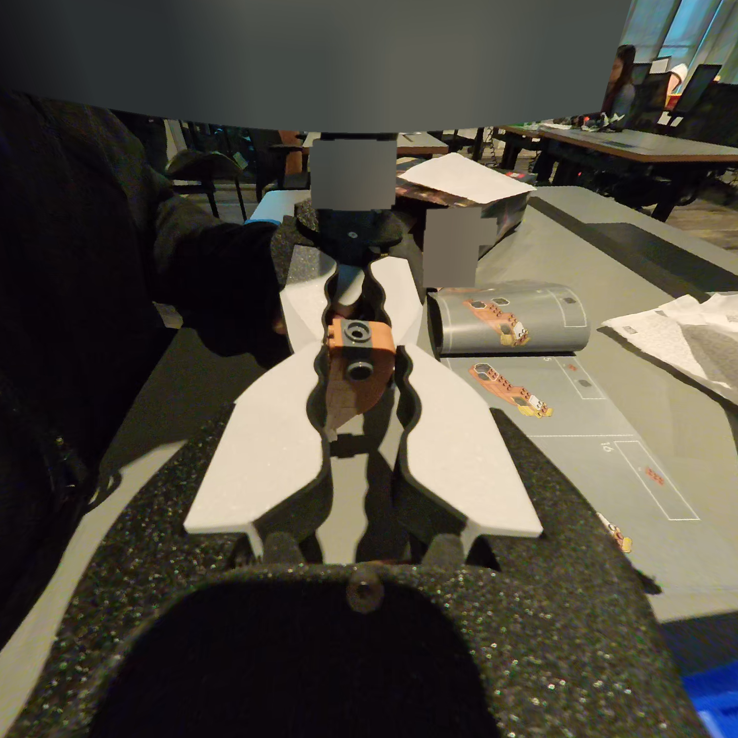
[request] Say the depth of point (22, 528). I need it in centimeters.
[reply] 16.2
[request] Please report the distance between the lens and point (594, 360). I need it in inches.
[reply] 11.7
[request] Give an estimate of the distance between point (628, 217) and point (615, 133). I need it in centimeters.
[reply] 273.9
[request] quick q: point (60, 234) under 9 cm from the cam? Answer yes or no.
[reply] no
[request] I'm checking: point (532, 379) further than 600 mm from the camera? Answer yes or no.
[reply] no
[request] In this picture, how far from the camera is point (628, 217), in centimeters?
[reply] 62.2
